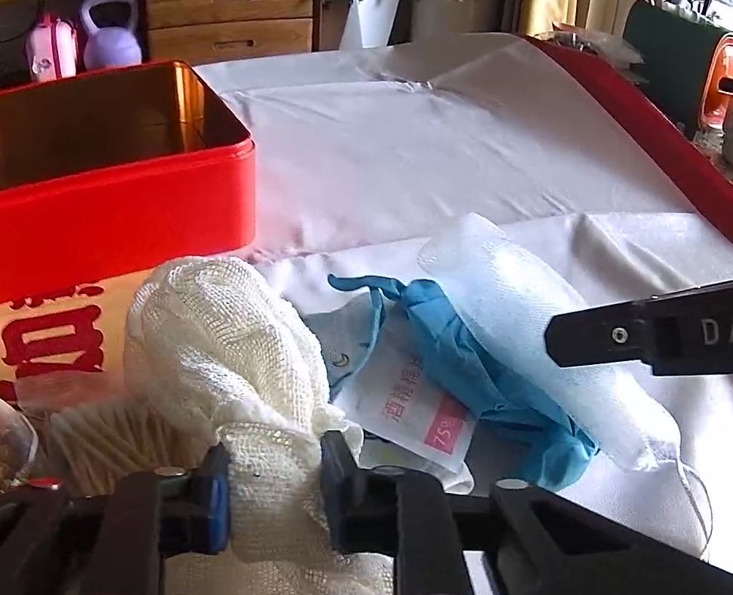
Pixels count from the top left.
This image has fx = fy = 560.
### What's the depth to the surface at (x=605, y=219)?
35.7 centimeters, roughly.

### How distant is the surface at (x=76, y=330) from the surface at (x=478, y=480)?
About 18.5 centimeters apart.

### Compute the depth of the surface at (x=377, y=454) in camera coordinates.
The camera is 18.2 centimeters from the surface at (x=377, y=454).

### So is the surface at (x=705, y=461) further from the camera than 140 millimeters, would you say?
Yes

